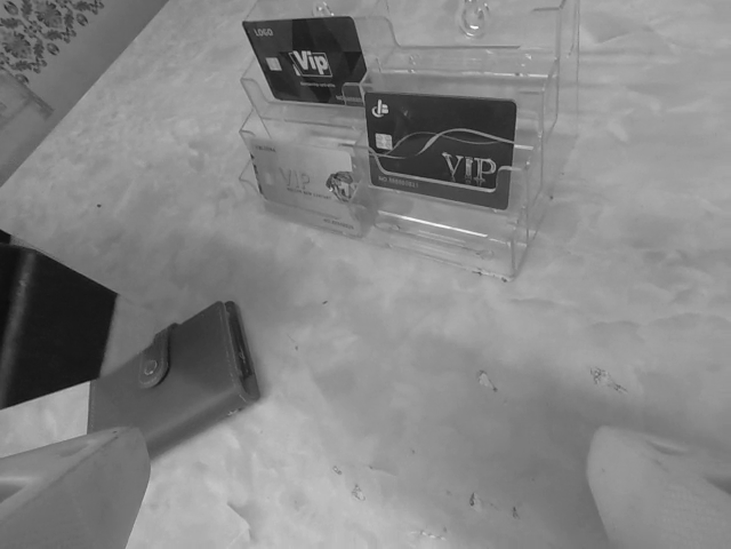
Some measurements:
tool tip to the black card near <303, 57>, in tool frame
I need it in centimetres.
Left: 3.8 centimetres, up: 7.5 centimetres, forward: 23.9 centimetres
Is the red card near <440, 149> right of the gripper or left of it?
Right
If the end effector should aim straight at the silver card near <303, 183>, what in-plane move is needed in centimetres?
Left: 4.0 centimetres, up: 0.1 centimetres
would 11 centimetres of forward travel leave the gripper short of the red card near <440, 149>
Yes
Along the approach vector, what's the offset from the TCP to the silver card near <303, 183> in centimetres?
~22.3 centimetres
